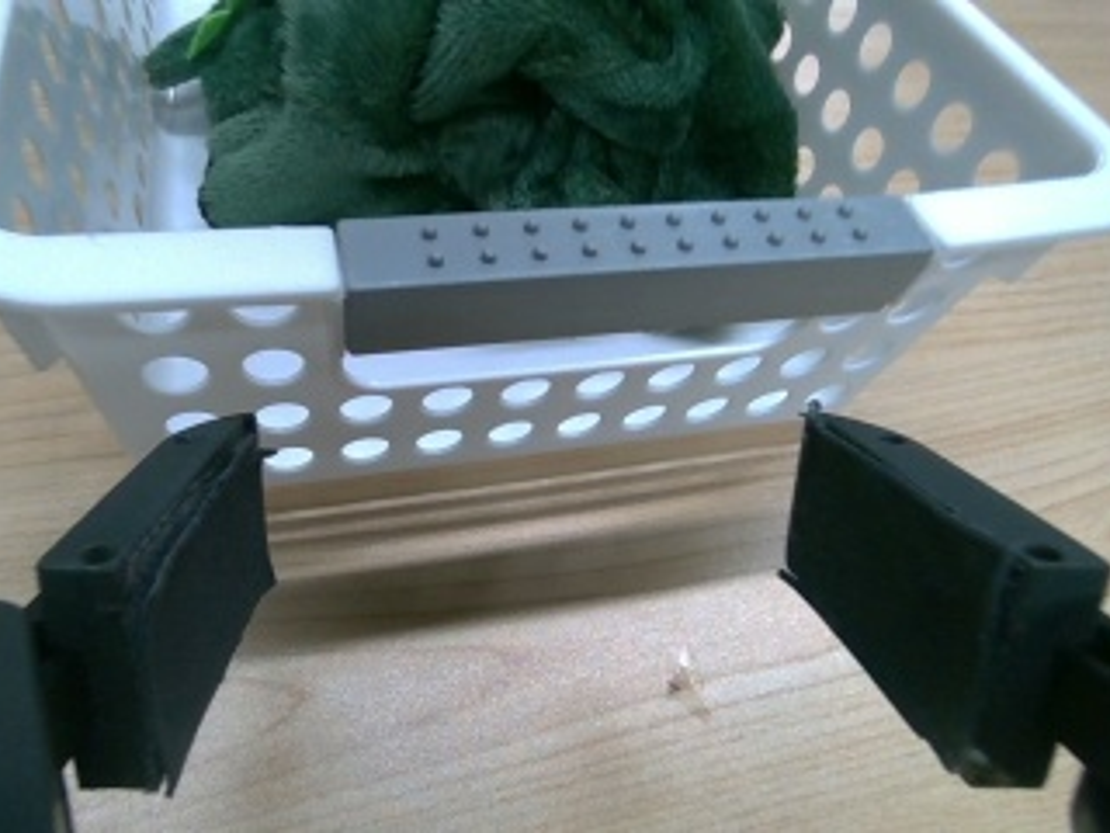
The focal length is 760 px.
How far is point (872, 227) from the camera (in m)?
0.10
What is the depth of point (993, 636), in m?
0.07
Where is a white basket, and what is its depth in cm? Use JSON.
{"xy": [43, 244], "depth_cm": 8.7}
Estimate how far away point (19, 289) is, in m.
0.08
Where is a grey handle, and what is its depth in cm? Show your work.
Location: (629, 272)
Opposite edges: (632, 206), (639, 331)
Apparent size = √((639 − 632)² + (331 − 206)²) = 125 px
Real size ≈ 1.6 cm
Depth = focal length × real size ÷ apparent size = 760 × 1.6 ÷ 125 = 9.7 cm
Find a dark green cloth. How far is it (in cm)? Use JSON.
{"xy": [497, 88], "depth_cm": 15.8}
